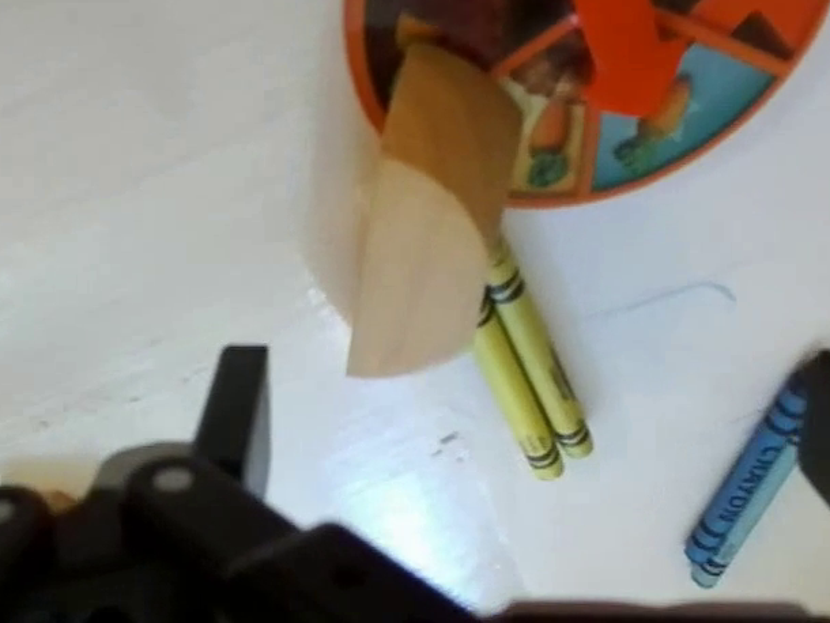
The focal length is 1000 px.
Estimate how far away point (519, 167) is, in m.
0.204
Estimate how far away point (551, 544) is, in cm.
30.0
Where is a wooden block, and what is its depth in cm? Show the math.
Location: (451, 140)
Edge pixels: (402, 373), (466, 62)
Span in the image = √((466 − 402)² + (373 − 62)²) = 318 px
Real span ≈ 6.1 cm
Distance = focal length × real span / span in the image = 1000 × 6.1 / 318 = 19.2 cm
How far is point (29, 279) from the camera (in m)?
0.193
